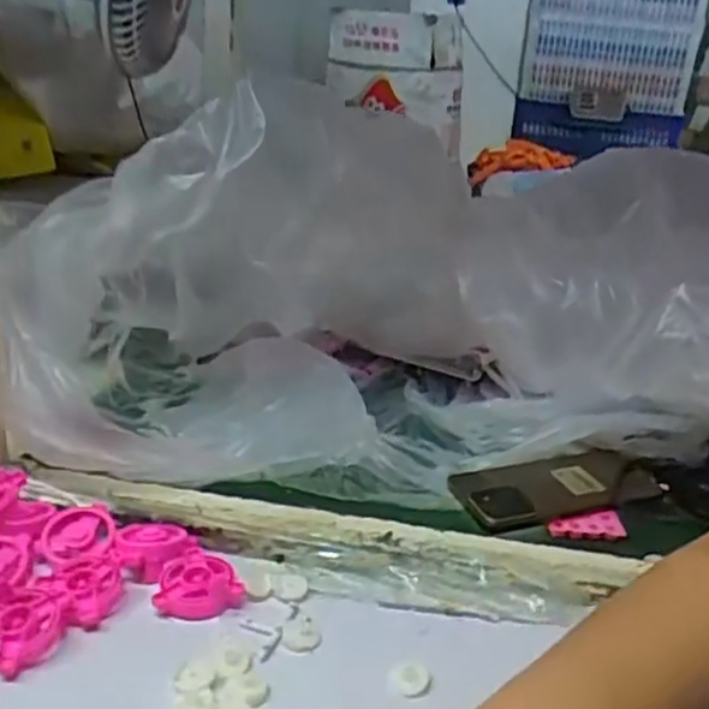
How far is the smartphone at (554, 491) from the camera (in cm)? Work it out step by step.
Opposite edges: (463, 506), (649, 472)
True size parallel to the image plane ≈ 15.7 cm
Size in the image = √((649 − 463)² + (506 − 472)²) = 189 px
Focal length ≈ 790 px
Distance = focal length × true size ÷ size in the image = 790 × 15.7 ÷ 189 = 65.6 cm
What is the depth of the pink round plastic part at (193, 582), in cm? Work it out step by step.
Opposite edges: (152, 596), (246, 596)
True size parallel to the image plane ≈ 6.1 cm
Size in the image = 246 − 152 = 94 px
Distance = focal length × true size ÷ size in the image = 790 × 6.1 ÷ 94 = 51.3 cm
